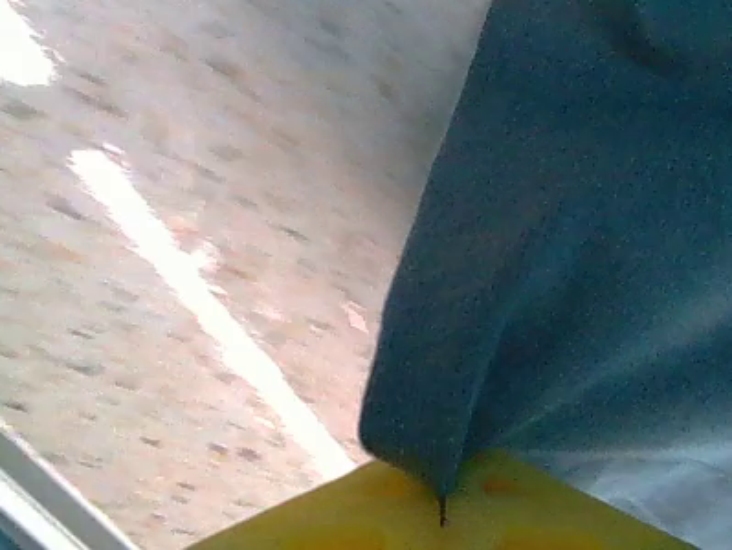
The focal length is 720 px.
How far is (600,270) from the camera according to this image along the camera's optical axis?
0.429 feet

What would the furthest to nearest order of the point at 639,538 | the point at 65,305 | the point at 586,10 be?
the point at 65,305
the point at 586,10
the point at 639,538

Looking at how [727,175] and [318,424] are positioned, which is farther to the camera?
[318,424]

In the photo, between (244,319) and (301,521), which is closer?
(301,521)

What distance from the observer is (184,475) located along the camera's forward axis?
0.168 m

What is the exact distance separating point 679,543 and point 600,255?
2.82 inches

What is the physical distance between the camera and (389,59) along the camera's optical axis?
129 millimetres

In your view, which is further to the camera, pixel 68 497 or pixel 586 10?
pixel 68 497

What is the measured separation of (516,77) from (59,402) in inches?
4.50

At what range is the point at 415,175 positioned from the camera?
0.139 meters

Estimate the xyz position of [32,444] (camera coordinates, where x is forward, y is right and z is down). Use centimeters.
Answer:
(16.1, -7.1, 3.6)

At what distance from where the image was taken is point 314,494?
8.0 cm

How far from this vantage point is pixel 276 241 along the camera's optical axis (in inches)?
5.65

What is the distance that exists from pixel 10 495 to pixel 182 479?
0.048 m

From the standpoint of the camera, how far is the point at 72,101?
13.0cm

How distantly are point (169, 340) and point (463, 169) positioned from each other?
0.070 m

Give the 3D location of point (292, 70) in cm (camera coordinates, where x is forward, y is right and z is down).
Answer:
(12.9, -1.3, -3.7)

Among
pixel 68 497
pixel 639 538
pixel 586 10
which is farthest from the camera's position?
pixel 68 497

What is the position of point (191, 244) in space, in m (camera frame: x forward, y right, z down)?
(0.143, -0.034, -0.006)

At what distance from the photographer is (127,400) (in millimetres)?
158

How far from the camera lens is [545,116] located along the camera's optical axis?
0.127 metres

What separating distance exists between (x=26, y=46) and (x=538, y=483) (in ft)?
0.358

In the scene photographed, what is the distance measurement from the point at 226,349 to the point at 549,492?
91 millimetres
